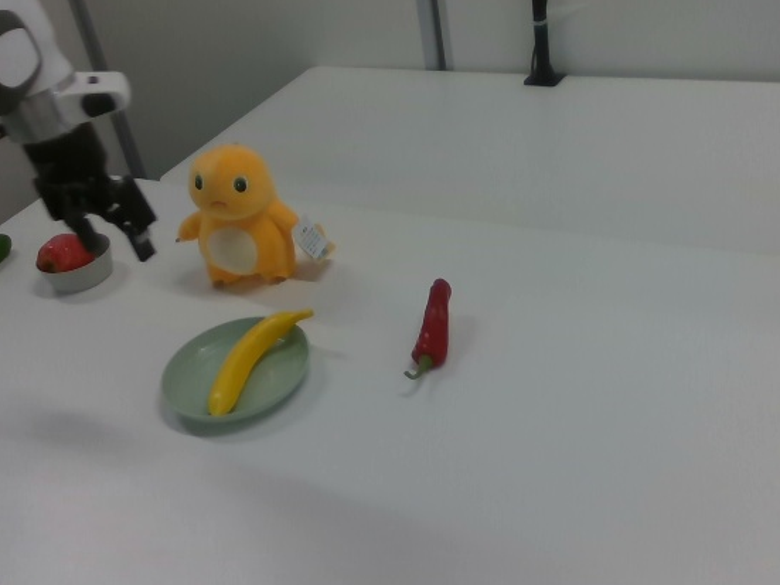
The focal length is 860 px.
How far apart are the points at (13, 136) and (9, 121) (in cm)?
2.1
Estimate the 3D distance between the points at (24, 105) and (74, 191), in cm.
12.6
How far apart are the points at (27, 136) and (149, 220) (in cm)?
14.8
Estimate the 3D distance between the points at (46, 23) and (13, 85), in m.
0.11
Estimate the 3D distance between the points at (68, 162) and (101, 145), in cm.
4.5
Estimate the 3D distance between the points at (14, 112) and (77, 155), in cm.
7.3
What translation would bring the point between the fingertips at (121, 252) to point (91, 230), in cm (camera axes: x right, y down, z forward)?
-4.0, -2.7, 1.3
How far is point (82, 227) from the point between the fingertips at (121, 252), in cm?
5.5
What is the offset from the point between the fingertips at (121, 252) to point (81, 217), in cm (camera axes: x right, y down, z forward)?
-4.7, -4.1, 0.1
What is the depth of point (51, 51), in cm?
86.0
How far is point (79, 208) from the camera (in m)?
0.97
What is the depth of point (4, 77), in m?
0.77
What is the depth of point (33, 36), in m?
0.83
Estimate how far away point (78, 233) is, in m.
1.00
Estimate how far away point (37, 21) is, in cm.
83.8
